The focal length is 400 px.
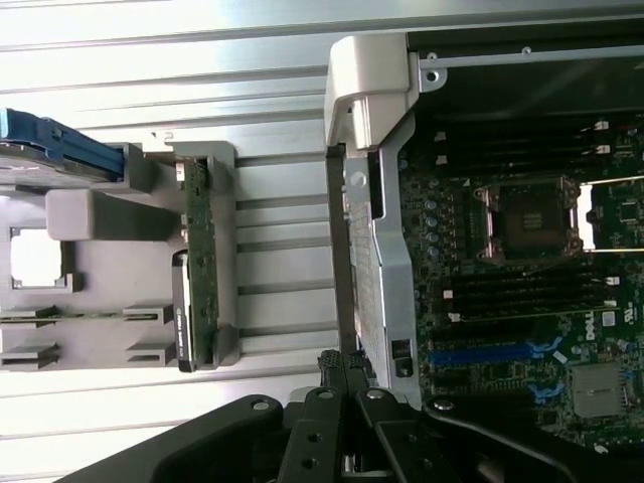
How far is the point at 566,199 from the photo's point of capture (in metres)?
0.35

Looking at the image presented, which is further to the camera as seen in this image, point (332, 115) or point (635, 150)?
point (635, 150)

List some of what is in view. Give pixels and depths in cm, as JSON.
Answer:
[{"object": "thin dark-green card", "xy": [197, 261], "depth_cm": 30.1}, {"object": "motherboard", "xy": [503, 293], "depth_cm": 35.2}]

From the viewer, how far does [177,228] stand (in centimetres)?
36.5

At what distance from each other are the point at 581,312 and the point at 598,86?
19.8cm

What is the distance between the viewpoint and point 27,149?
0.736ft

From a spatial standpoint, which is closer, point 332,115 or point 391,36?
point 391,36

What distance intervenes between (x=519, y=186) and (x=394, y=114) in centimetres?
20.4

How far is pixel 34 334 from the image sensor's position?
0.36 metres

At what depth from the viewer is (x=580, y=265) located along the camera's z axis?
35.5cm

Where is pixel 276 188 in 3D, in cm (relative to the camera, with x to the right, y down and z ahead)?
(-4.2, -5.4, 36.9)

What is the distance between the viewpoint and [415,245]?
13.93 inches

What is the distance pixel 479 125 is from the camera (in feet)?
1.13

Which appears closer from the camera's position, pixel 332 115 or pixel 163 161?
pixel 332 115

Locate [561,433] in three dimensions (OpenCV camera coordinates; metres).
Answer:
(0.222, 0.172, 0.361)

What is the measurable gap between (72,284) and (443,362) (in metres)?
0.34

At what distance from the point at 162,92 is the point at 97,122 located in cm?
6.8

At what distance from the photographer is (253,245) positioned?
0.37m
